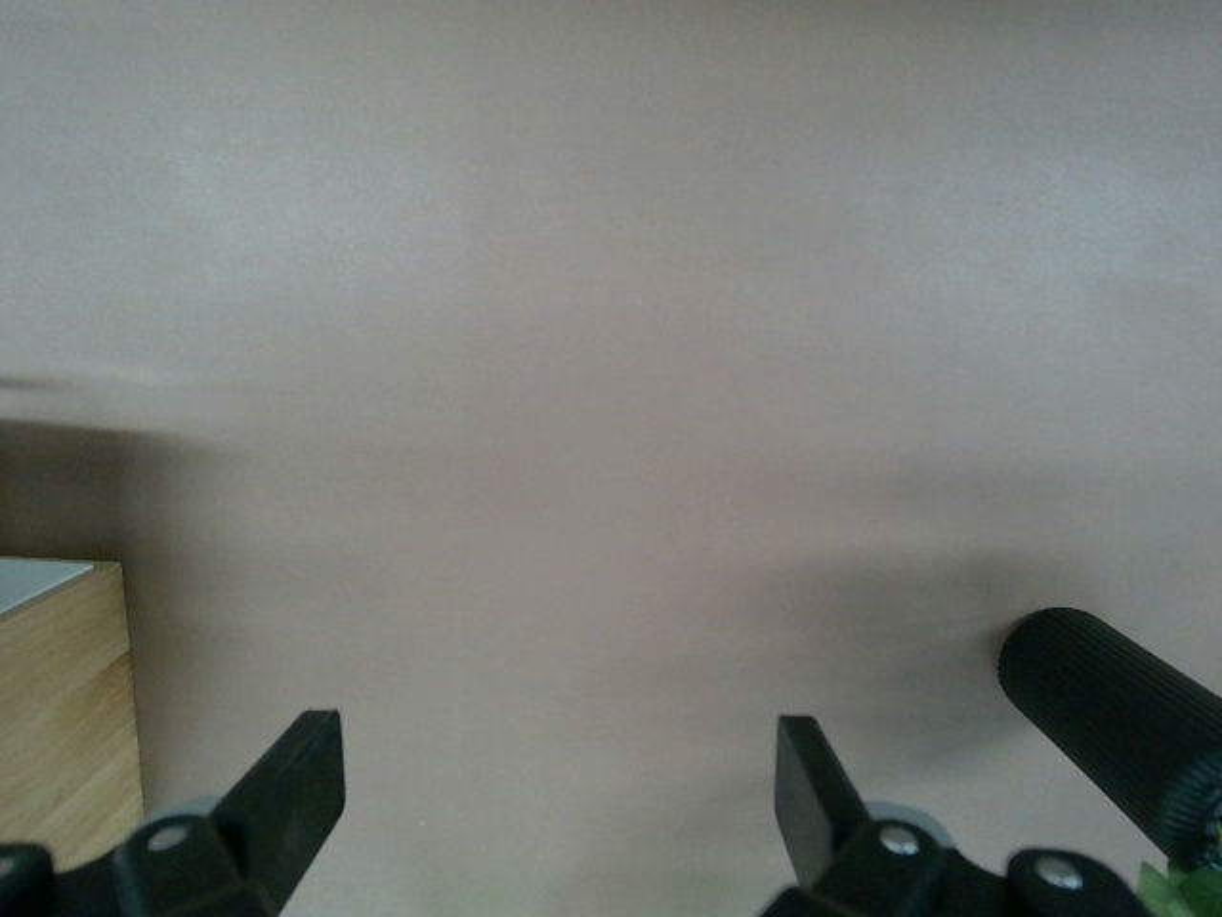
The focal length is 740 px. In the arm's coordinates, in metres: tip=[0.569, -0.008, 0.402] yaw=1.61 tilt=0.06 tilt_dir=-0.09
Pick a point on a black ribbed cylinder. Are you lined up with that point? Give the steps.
Black ribbed cylinder: pixel (1108, 709)
Where the gripper would land: (600, 446)
Gap right in the image ≈ 0.319 m
Gap up in the image ≈ -0.153 m
Image right, in the arm's axes = (cos(yaw), sin(yaw)) = (cos(1.61), sin(1.61)) = (-0.039, 0.999)
Image up, in the arm's axes = (-sin(yaw), cos(yaw)) = (-0.999, -0.039)
Move = gap right × image right + gap up × image up = 0.319 × (-0.039, 0.999) + (-0.153) × (-0.999, -0.039) = (0.140, 0.325) m
Goal = tip + move = (0.569, -0.008) + (0.140, 0.325) = (0.709, 0.317) m
Distance to move = √(0.140² + 0.325²) = 0.354 m
Lined up (within 0.02 m)? 0.354 ≥ 0.02, so no
